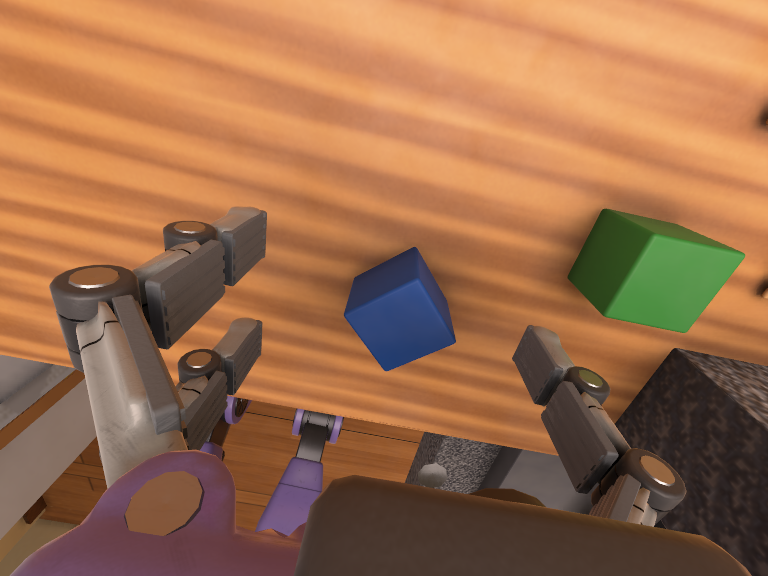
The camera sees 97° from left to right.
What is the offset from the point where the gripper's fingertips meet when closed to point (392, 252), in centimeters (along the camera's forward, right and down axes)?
(5.3, 0.1, -3.6)

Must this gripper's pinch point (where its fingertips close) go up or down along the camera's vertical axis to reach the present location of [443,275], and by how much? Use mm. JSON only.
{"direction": "up", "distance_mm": 23}

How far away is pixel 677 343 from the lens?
0.227m

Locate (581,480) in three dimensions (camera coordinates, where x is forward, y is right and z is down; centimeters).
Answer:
(10.5, 6.1, 6.0)

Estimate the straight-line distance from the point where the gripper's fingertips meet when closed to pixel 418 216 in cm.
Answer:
7.1

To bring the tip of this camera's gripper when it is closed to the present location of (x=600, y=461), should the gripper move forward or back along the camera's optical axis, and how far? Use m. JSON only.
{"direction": "back", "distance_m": 0.054}

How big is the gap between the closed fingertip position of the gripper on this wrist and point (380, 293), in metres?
0.023

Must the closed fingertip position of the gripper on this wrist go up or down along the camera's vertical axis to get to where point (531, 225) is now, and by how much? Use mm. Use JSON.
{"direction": "up", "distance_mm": 51}

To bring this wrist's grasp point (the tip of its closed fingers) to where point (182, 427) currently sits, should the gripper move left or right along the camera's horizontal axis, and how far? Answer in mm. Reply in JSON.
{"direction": "left", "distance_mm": 38}

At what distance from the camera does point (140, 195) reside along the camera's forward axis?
0.198 metres

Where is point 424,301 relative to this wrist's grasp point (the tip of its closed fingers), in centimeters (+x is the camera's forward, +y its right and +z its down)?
(1.6, 1.6, -0.8)

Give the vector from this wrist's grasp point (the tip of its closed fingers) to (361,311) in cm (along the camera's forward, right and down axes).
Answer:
(2.1, -1.6, -0.3)

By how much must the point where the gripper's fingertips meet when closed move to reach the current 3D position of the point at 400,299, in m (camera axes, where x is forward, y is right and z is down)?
(0.016, 0.004, -0.009)

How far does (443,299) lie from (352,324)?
2.39 inches

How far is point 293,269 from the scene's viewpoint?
0.215 metres

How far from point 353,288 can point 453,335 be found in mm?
63

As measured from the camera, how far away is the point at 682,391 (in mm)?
217

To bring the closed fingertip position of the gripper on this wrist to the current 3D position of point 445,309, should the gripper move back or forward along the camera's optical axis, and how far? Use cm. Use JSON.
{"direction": "forward", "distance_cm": 4.2}

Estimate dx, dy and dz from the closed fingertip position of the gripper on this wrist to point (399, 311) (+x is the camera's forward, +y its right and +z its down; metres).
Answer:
(0.020, 0.003, -0.003)

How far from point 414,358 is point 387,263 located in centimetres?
5.8
